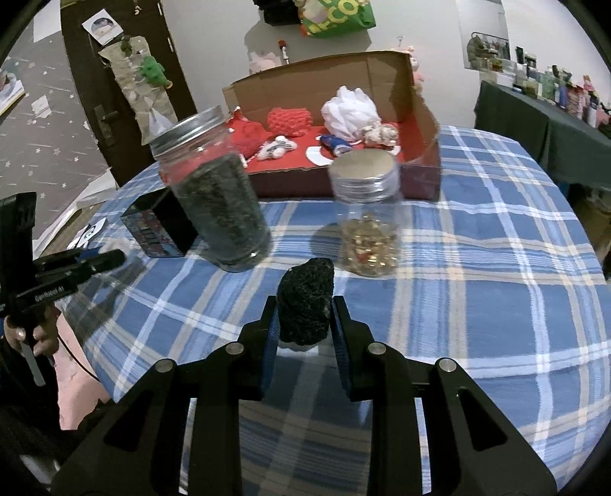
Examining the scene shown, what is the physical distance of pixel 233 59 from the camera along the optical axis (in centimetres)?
108.7

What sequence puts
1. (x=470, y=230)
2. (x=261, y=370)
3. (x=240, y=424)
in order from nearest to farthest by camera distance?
(x=261, y=370) < (x=240, y=424) < (x=470, y=230)

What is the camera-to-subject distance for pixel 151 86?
97.9 centimetres

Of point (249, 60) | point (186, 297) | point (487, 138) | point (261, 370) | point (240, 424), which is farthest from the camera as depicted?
point (249, 60)

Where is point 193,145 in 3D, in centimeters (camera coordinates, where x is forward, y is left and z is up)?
(12.4, 6.7, 5.9)

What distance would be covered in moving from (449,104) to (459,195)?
116.2 centimetres

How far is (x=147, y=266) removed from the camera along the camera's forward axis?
0.767 feet

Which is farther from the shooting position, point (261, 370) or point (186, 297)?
point (186, 297)

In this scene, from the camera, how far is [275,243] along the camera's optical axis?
20.9 centimetres

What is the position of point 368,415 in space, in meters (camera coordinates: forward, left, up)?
(0.095, -0.034, -0.090)

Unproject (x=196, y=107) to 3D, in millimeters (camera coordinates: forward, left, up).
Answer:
(1410, 797, 1016)

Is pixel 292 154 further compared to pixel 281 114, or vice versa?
pixel 281 114

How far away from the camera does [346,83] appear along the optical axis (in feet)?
1.150

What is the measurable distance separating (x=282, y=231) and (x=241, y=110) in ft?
1.235

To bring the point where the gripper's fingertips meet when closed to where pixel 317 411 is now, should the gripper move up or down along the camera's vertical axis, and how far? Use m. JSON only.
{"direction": "down", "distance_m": 0.054}

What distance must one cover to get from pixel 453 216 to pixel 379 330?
127 millimetres

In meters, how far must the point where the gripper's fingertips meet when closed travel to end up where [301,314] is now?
0.027

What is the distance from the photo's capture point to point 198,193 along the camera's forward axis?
0.144 metres

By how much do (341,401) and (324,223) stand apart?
14.8cm

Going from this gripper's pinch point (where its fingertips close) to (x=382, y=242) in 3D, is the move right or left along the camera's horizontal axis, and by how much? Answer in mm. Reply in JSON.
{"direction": "right", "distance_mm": 47}

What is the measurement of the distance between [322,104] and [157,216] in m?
0.359

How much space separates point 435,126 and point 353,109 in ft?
0.614

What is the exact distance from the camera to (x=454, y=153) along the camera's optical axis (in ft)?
0.854

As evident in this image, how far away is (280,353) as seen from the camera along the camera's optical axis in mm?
134

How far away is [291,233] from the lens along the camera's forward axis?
8.43 inches

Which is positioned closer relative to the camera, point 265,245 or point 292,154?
point 265,245

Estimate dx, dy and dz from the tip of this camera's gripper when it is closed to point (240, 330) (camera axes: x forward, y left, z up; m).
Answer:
(0.024, 0.046, -0.024)
